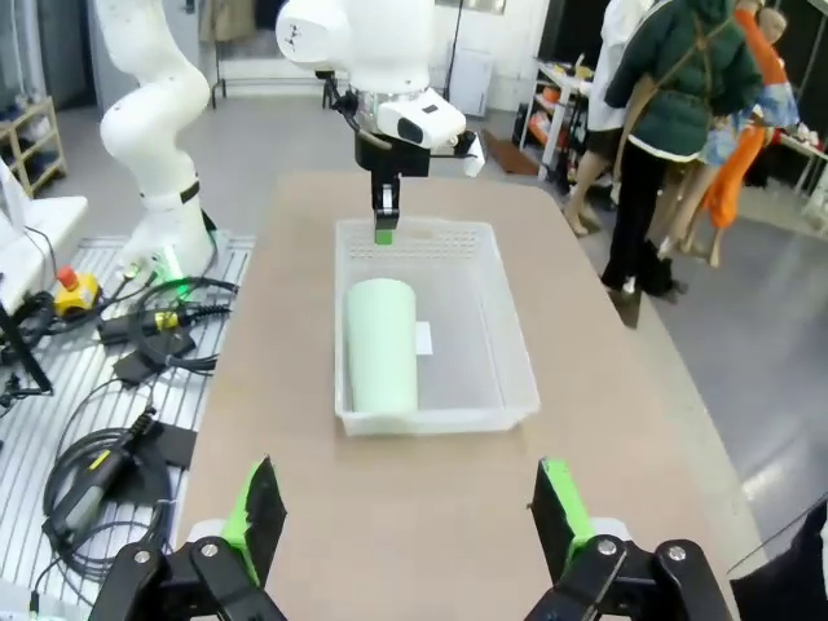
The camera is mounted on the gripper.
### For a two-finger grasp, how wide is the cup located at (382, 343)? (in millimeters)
72 mm

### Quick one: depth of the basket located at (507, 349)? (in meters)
0.559 m

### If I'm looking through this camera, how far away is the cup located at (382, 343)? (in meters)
0.489 m

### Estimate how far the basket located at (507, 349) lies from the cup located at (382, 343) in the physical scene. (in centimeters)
16.2 cm

